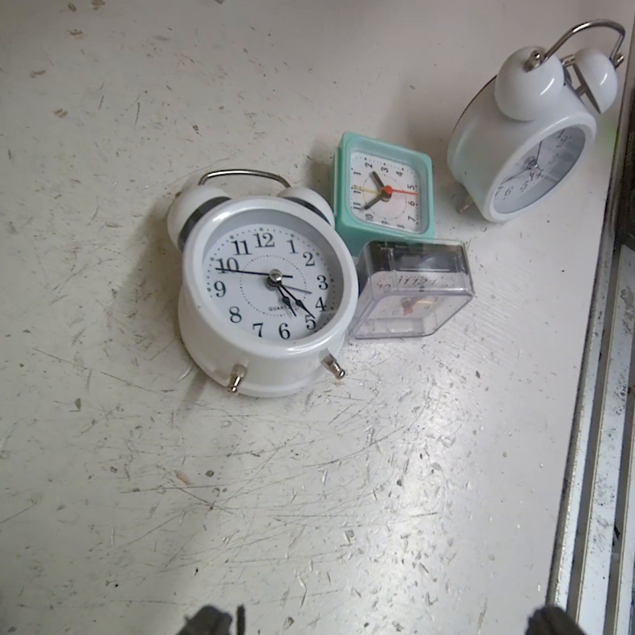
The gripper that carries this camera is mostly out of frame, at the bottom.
<question>Test item: indicate whether the round white twin-bell alarm clock at pixel (x=522, y=138) is located left or right of the gripper.</question>
<answer>Right for the round white twin-bell alarm clock at pixel (x=522, y=138).</answer>
<question>Is the gripper's aim off the teal square clock at pixel (x=382, y=192) by no more than 0.05m?</question>
<answer>no</answer>
<question>Report the distance the teal square clock at pixel (x=382, y=192) lies ahead of the fingertips along the gripper's heading. A rough figure will do.</question>
<answer>That'd be 0.22m.</answer>
